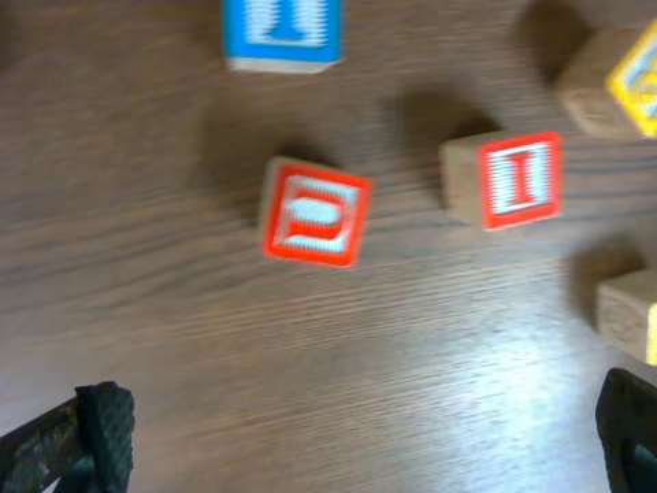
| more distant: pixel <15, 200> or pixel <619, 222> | pixel <619, 222> |
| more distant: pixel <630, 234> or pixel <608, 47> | pixel <630, 234> |
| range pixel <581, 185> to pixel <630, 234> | 40 millimetres |
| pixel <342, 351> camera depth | 189 millimetres |
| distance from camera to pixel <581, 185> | 190 millimetres |
